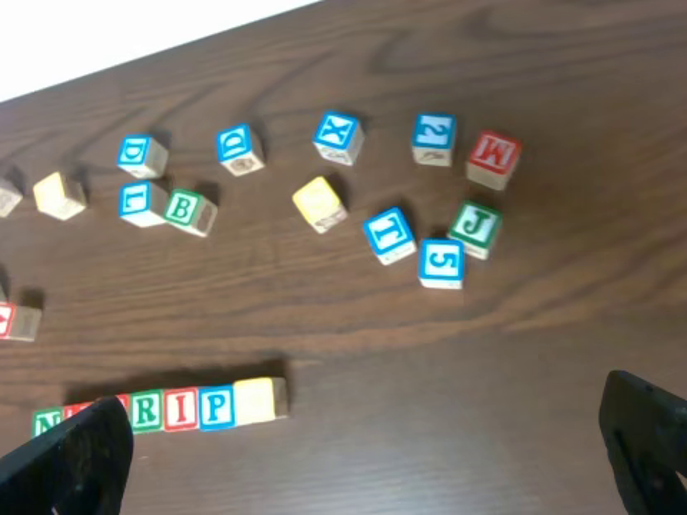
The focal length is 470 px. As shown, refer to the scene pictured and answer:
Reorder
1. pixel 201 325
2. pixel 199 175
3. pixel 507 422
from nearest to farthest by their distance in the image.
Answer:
pixel 507 422 < pixel 201 325 < pixel 199 175

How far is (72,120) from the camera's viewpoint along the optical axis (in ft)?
1.639

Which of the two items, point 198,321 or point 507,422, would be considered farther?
point 198,321

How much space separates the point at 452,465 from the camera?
1.068ft

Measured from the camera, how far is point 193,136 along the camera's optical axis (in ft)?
1.491

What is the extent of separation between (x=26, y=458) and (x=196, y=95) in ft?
1.486

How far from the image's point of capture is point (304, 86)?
1.439ft

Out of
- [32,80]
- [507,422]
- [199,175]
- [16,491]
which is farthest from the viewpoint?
[32,80]

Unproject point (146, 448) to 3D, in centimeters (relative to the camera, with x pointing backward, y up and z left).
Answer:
(-38.5, -15.8, 16.3)

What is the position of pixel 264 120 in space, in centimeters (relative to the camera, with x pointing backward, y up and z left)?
(-43.9, 12.9, 7.5)

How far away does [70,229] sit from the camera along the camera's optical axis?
1.517ft

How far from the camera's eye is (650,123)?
13.99 inches

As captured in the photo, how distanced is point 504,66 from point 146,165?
330 mm

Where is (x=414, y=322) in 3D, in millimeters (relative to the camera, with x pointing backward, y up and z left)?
(-358, -50, -55)

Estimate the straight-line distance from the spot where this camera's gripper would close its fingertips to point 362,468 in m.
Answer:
0.273

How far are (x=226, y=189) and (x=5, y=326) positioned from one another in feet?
0.757

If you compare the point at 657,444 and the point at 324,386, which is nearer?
the point at 657,444

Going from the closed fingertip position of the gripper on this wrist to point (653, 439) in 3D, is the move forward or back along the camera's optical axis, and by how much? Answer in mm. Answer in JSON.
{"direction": "back", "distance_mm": 18}

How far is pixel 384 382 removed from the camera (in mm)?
352

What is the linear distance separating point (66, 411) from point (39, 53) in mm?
363

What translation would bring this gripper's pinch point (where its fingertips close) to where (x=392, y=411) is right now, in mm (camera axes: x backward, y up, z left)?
(-250, -80, -36)

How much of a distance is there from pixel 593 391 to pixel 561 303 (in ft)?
0.206

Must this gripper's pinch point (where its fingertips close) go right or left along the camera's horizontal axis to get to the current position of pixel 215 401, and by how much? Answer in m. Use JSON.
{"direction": "left", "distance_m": 0.097}

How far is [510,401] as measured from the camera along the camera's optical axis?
1.073ft

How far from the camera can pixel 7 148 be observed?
513 mm

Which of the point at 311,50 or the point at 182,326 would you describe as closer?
the point at 182,326

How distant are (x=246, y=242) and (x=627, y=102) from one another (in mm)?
334
